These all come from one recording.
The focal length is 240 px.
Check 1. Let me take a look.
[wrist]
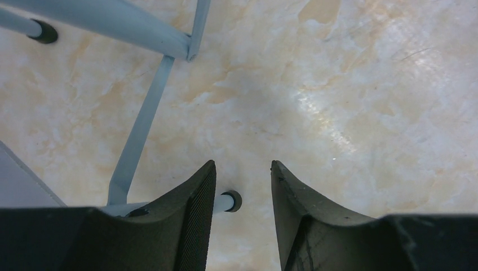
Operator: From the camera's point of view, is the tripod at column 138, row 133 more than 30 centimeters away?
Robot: No.
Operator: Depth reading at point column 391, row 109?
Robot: 20.5 centimeters.
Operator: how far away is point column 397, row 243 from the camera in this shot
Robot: 3.5 centimeters.
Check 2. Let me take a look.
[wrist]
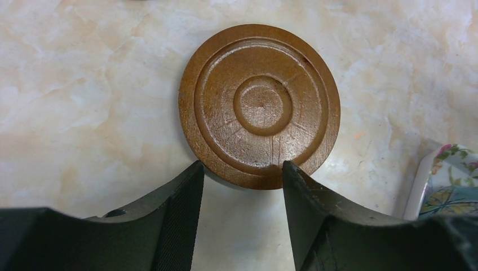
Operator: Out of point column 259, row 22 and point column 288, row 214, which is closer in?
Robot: Point column 288, row 214.
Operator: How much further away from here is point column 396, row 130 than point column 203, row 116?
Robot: 4.2 centimeters.
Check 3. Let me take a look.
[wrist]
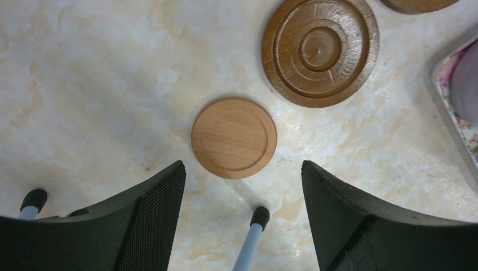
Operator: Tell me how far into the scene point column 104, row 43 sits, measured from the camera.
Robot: 22.9 centimeters.
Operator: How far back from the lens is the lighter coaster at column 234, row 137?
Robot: 25.6 centimeters.
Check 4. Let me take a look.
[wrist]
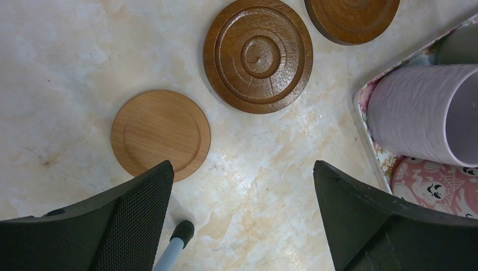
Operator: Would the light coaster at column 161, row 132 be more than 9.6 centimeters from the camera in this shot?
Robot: Yes.
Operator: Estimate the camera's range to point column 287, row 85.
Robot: 24.8 centimeters.
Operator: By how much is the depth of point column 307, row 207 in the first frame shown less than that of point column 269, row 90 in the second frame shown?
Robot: 8.3 centimeters.
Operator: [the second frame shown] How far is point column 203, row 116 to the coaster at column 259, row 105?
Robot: 3.8 centimeters.
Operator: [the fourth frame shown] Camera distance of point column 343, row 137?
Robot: 28.5 centimeters.
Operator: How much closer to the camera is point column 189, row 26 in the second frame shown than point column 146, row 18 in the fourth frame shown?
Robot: 4.9 centimeters.
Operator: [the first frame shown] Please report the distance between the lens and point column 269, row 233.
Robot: 24.2 centimeters.
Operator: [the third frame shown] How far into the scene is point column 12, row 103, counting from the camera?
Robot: 24.4 centimeters.
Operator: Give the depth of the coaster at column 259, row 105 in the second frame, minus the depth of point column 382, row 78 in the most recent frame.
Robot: -11.4 centimeters.
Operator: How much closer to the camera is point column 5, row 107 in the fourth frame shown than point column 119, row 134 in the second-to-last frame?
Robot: 5.7 centimeters.
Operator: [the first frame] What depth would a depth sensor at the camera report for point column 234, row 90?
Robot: 22.0 centimeters.
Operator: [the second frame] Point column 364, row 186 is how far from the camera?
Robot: 17.9 centimeters.
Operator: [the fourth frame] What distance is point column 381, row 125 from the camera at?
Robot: 26.6 centimeters.
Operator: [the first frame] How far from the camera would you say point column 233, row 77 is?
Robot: 21.8 centimeters.
